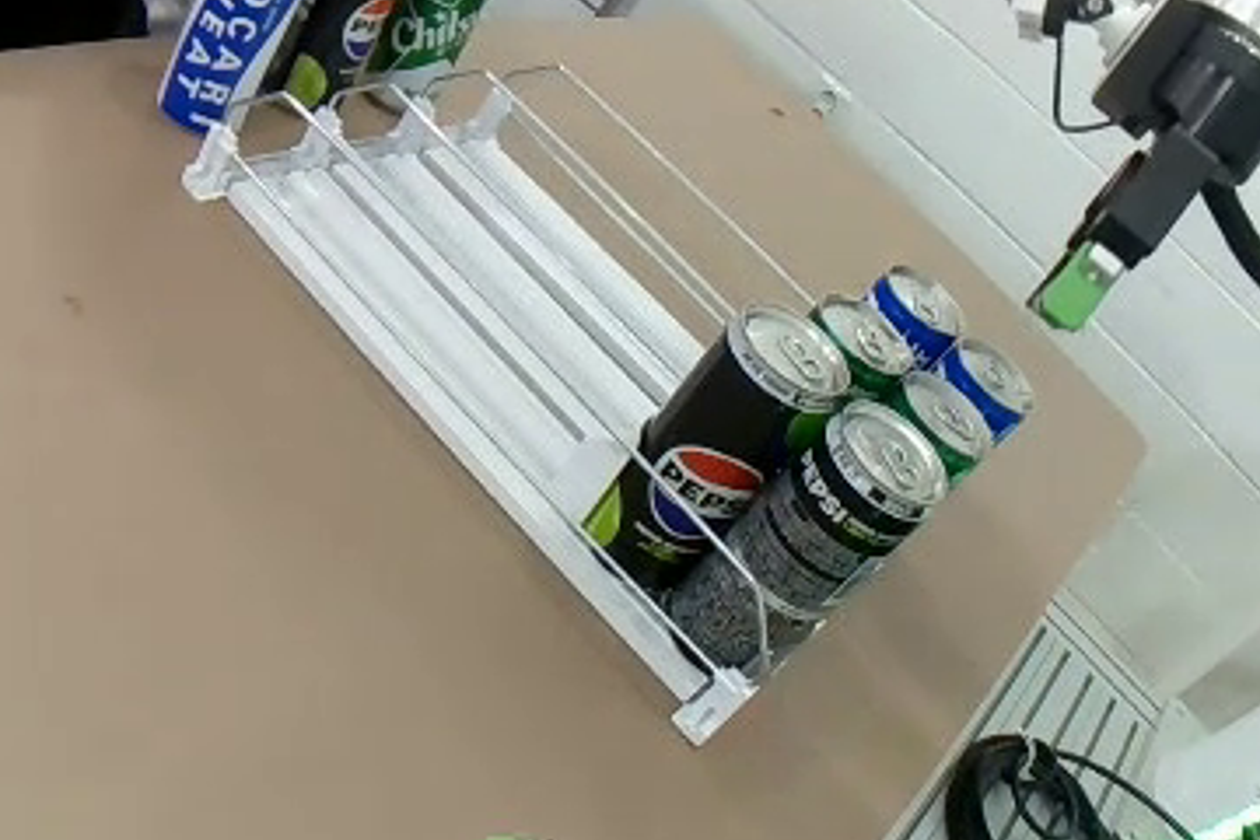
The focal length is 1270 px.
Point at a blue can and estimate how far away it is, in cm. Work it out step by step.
Location: (971, 362)
Endpoints: (950, 348), (1019, 417)
Size in pixels = sqrt((1019 - 950)**2 + (417 - 348)**2) = 98 px
Physical size ~ 4.9 cm
Depth = focal length * physical size / size in pixels = 1270 * 4.9 / 98 = 63.5 cm
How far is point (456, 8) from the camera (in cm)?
72.2
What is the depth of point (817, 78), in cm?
211.0
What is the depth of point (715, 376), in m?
0.508
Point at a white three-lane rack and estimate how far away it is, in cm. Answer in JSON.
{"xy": [488, 257], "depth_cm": 69.1}
